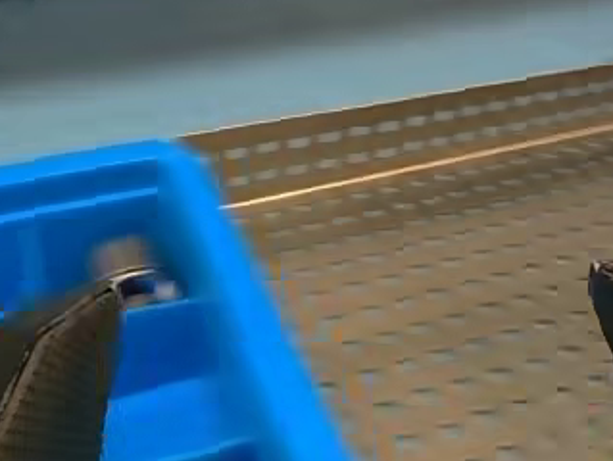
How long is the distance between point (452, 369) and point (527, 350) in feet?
0.108

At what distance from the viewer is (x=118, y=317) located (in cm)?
10.3

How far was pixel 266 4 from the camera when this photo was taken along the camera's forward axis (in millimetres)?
574

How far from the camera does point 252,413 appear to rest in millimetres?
201

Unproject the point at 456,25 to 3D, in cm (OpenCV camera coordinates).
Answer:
(10.9, -15.1, 55.1)

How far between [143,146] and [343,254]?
0.105 m

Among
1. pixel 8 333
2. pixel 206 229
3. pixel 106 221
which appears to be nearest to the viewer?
pixel 8 333

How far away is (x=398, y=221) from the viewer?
14.28 inches

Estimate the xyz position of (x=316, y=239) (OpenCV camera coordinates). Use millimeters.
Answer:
(4, 4, 352)

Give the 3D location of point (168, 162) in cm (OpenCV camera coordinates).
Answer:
(-5.2, -2.6, 28.0)

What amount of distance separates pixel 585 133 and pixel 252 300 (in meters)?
0.283

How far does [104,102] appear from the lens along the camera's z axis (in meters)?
0.447

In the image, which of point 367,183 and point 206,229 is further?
point 367,183

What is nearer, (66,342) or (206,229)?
(66,342)

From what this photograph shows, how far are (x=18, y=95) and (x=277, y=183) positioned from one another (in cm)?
18.9

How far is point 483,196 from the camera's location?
15.03 inches

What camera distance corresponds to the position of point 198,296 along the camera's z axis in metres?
0.247

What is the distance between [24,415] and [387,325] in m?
0.245

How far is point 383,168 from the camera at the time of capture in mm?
396

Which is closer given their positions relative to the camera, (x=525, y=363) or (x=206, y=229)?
(x=206, y=229)

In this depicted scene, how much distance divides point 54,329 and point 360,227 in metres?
0.283

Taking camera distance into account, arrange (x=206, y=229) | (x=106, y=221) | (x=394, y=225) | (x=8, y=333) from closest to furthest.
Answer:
(x=8, y=333), (x=206, y=229), (x=106, y=221), (x=394, y=225)

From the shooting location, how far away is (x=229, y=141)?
1.245 ft
